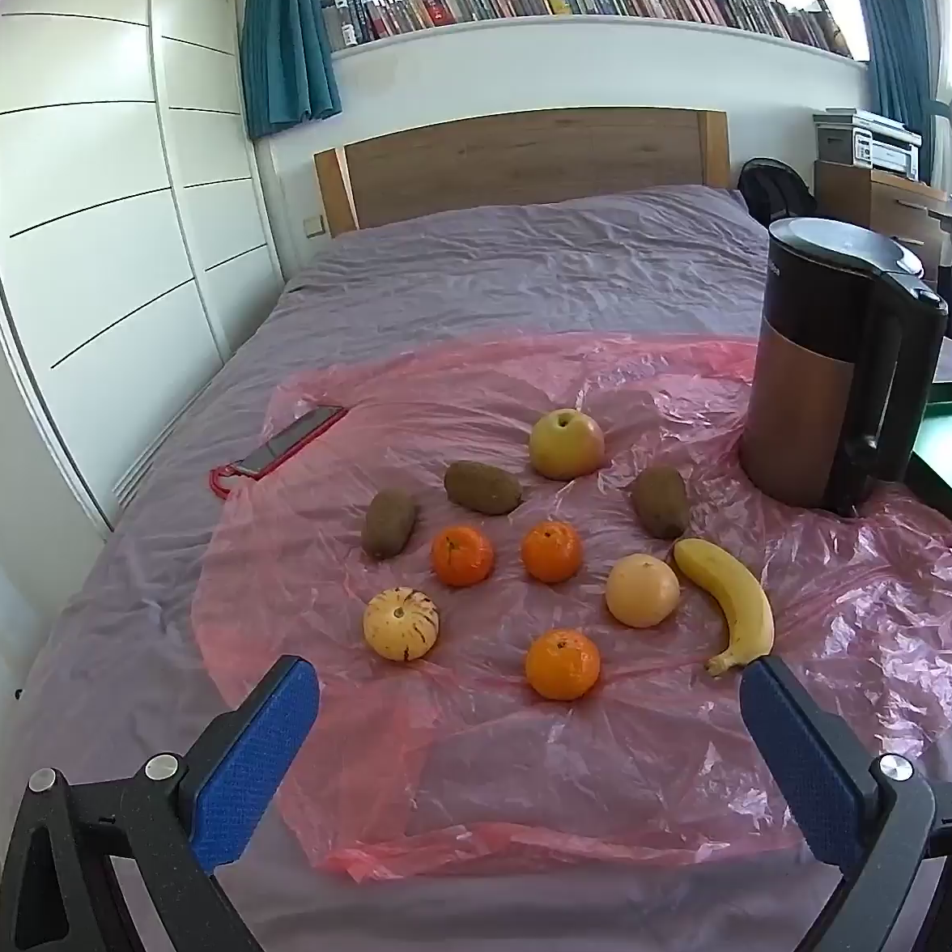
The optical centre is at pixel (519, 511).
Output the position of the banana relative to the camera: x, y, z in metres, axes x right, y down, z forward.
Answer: [0.141, 0.057, 0.312]
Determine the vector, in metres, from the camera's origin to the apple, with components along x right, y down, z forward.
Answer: [0.037, -0.065, 0.442]
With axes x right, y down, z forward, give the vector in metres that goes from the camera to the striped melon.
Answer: [-0.083, 0.071, 0.320]
